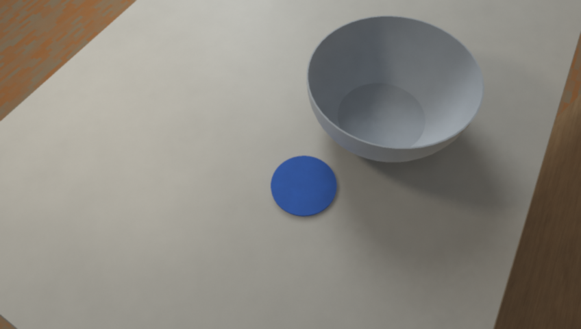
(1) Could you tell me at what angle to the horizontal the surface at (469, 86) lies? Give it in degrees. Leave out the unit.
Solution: 78
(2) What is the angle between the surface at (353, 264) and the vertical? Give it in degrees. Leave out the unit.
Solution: 90
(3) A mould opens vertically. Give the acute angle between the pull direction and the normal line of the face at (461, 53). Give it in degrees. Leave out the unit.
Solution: 87
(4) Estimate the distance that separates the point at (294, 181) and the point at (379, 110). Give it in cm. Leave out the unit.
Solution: 19.0
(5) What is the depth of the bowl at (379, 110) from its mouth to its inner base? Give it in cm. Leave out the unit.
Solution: 9.8
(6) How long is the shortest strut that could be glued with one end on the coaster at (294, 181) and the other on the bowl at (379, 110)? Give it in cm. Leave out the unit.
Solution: 3.8
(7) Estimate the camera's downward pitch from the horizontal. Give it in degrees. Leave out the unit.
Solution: 61
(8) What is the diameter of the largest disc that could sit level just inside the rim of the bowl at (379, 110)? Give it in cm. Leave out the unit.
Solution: 23.6
